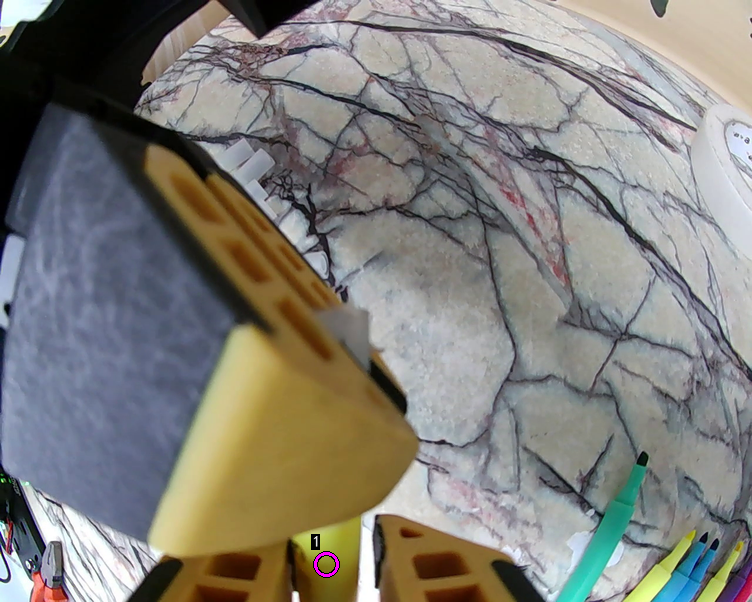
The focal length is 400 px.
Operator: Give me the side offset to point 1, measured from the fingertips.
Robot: It's 0.2 inches to the left.
